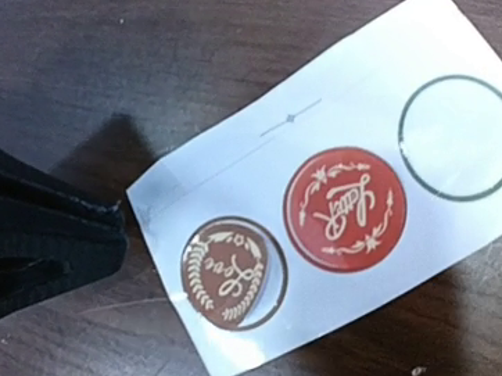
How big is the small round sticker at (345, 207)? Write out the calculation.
Actual size ≈ 3.2 cm
Opposite edges: (345, 149), (345, 271)
Size in pixels = 271 − 149 = 122 px
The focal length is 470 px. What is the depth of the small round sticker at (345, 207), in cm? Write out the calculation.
Depth = focal length × actual size / size in pixels = 470 × 3.2 / 122 = 12.3 cm
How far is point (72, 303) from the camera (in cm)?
15.9
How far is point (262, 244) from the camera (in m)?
0.129
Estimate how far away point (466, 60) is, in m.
0.106
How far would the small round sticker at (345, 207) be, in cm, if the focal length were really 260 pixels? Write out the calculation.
Depth = focal length × actual size / size in pixels = 260 × 3.2 / 122 = 6.8 cm
